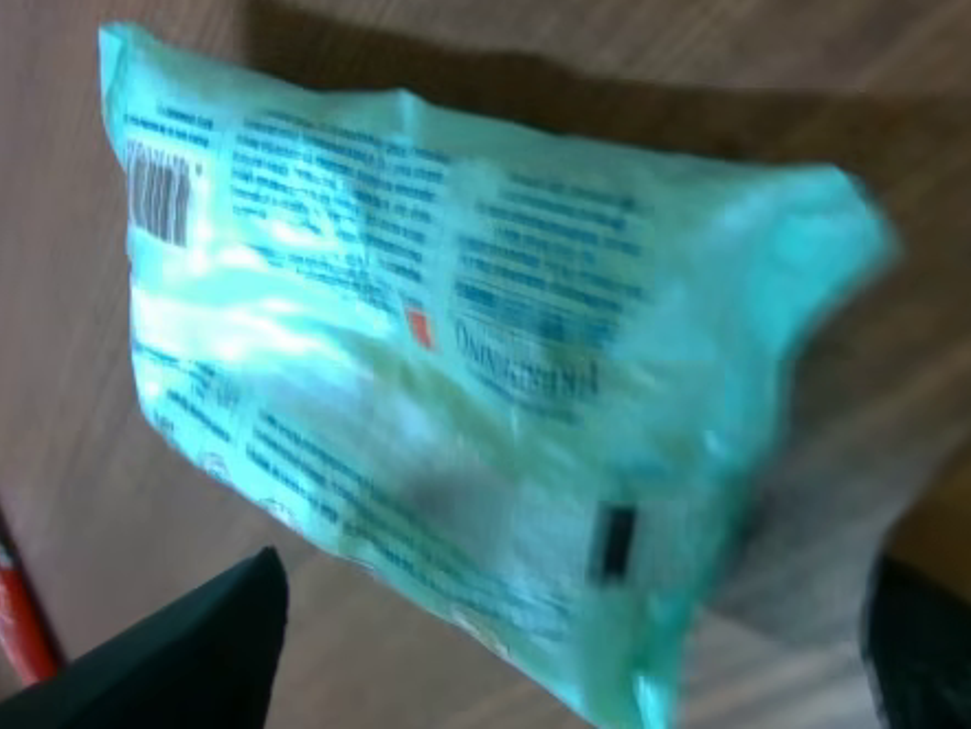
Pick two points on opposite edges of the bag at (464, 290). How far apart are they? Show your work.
Actual span ≈ 6.4 cm
Opposite edges: (403, 592), (499, 121)
Apparent span = √((499 - 403)² + (592 - 121)²) = 481 px
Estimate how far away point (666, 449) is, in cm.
7.8
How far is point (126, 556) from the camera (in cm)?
22.7
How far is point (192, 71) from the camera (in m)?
0.11
